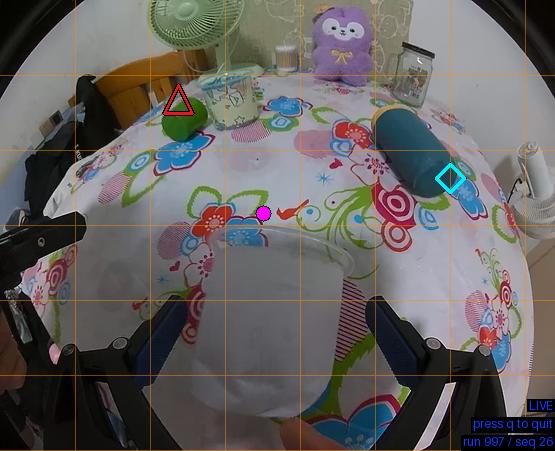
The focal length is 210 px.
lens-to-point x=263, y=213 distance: 18.0 cm
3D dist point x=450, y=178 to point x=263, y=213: 19.0 cm
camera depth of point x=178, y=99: 37.1 cm
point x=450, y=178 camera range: 15.4 cm
